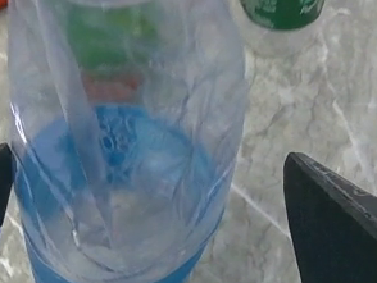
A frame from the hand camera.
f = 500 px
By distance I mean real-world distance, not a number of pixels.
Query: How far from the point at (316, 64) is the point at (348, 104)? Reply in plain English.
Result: It's about 3.5 centimetres.
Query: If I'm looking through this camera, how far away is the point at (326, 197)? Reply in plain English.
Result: About 11.9 centimetres from the camera.
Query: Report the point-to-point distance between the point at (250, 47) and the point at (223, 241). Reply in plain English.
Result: I get 13.5 centimetres.
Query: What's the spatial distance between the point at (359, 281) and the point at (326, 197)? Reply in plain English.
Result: That's roughly 2.2 centimetres.
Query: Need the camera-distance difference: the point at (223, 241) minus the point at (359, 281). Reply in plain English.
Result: by 15.7 centimetres
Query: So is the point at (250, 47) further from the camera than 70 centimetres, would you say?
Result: No
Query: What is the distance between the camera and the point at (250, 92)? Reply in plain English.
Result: That's 31.3 centimetres.
